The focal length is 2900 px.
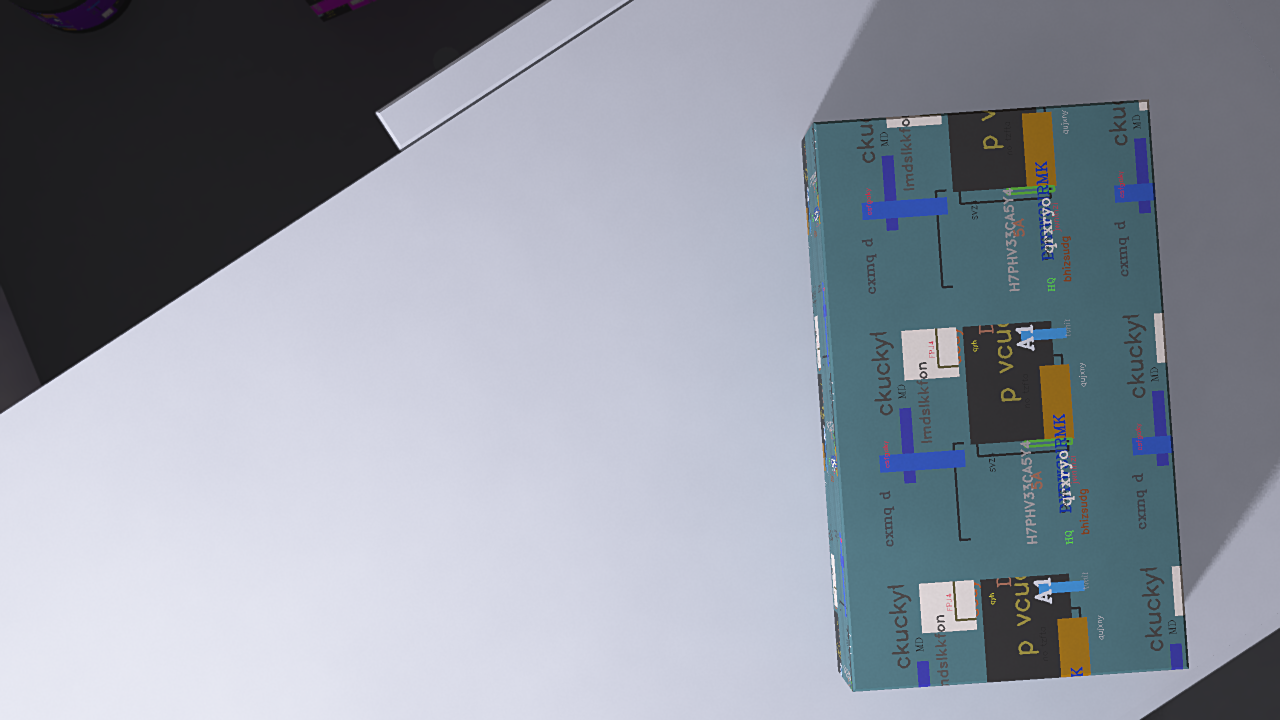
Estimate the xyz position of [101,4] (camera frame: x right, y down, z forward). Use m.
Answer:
(-0.271, -0.179, 1.459)

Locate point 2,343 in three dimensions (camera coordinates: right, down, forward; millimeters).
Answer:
(-319, -8, 1452)

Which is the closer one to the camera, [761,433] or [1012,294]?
[1012,294]

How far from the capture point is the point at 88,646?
0.901m

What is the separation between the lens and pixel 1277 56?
0.902 meters

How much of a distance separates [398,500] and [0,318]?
625 mm

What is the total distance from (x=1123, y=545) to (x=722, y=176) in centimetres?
17.2

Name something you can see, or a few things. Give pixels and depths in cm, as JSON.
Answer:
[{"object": "box", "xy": [994, 396], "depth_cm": 83.7}]

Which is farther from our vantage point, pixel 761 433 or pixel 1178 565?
pixel 761 433

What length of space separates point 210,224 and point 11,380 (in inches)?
5.47

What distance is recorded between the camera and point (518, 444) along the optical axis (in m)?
0.901

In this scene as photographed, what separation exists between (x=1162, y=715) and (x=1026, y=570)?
2.293ft

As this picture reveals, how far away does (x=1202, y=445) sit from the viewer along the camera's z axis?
2.957 feet

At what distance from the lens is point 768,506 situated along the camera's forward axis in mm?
901

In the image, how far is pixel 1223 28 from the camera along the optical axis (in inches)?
35.55

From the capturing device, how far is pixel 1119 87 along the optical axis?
0.903 metres

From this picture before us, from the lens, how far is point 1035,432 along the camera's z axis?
2.746 feet
